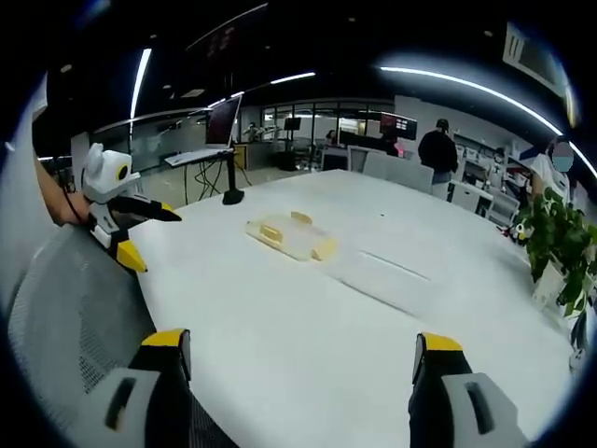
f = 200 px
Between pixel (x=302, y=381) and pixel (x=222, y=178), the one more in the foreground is pixel (x=302, y=381).
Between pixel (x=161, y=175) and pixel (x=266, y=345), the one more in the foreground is pixel (x=266, y=345).
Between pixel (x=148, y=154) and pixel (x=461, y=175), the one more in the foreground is pixel (x=461, y=175).
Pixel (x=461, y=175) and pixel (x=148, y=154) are 6.99 meters apart.
